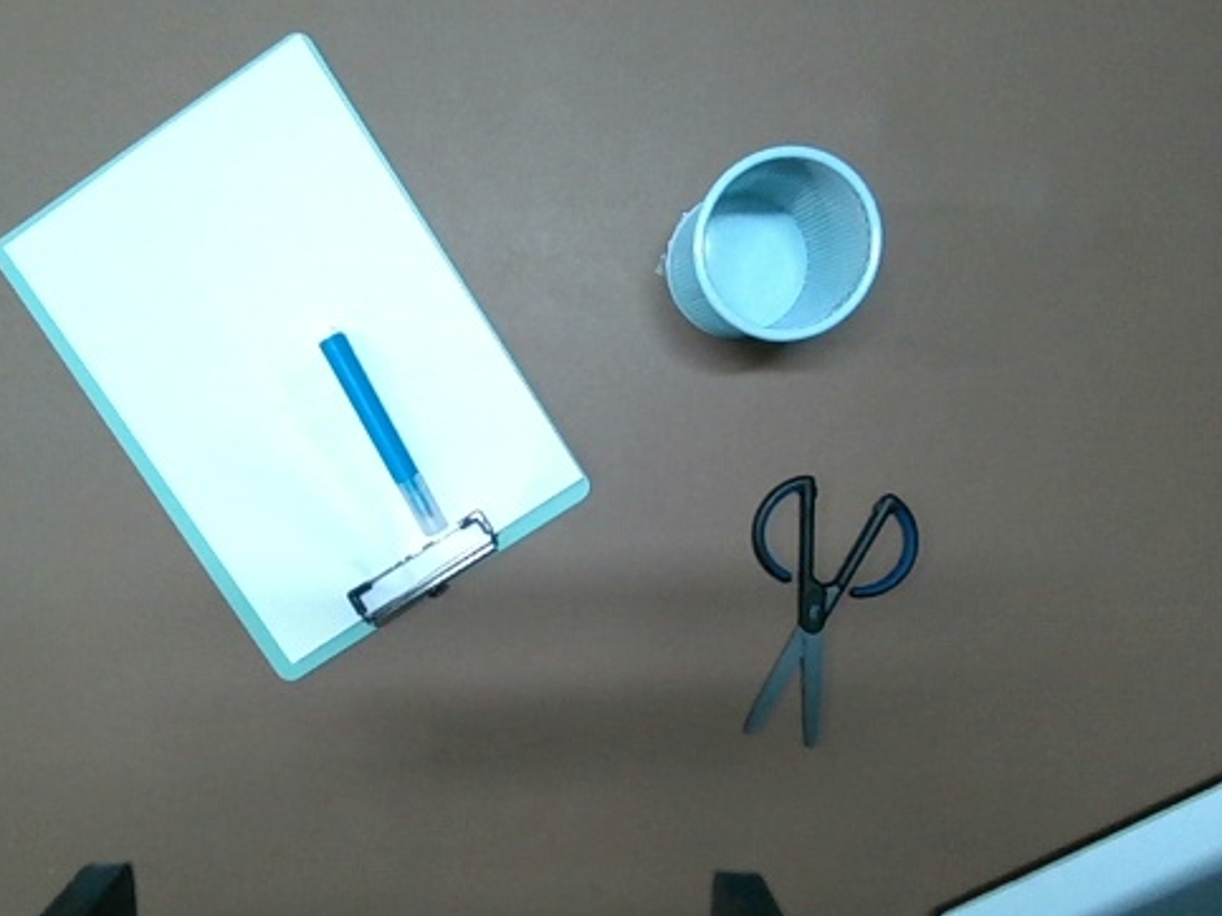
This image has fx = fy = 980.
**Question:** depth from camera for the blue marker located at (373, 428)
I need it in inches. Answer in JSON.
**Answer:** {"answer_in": 22.0}

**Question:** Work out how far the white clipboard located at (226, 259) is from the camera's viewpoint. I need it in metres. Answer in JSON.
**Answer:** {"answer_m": 0.564}

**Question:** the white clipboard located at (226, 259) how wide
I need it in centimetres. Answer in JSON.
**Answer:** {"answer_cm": 22.3}

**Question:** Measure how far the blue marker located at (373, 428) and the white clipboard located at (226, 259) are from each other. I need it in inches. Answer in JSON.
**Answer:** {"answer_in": 5.1}

